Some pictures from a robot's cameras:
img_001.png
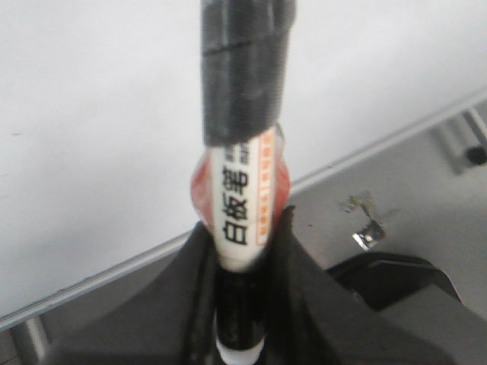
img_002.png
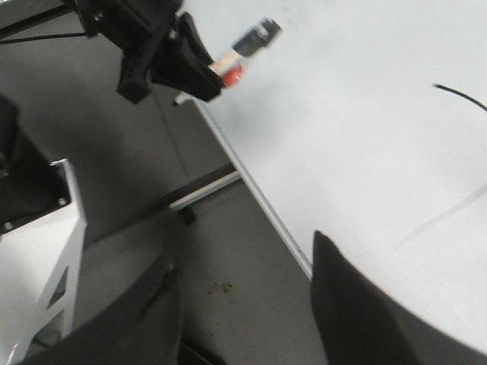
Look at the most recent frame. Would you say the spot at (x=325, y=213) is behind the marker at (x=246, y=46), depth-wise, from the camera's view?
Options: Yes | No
Yes
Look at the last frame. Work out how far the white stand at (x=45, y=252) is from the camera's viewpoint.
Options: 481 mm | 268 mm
481 mm
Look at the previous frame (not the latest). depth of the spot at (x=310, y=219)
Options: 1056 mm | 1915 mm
1056 mm
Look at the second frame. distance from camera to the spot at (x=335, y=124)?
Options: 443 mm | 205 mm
443 mm
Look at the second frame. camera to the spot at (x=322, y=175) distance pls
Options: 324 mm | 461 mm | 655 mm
461 mm
